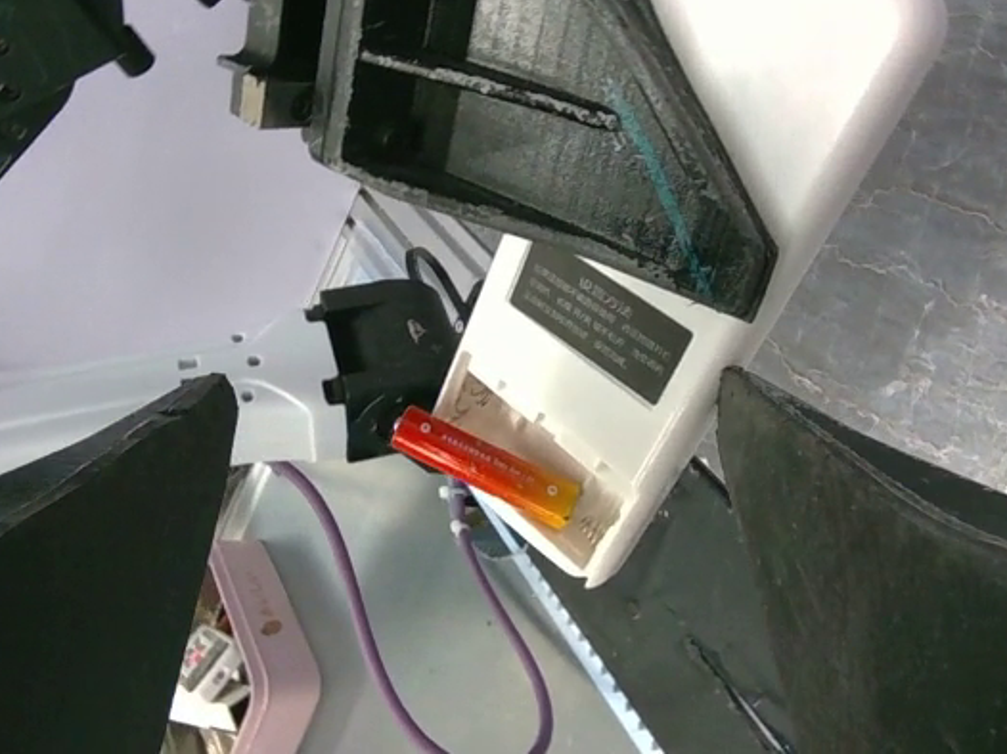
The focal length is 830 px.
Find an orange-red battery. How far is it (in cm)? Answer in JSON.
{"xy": [542, 494], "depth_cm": 17.5}
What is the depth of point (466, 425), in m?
0.187
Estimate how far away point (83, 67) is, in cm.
21.2
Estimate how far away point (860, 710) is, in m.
0.094
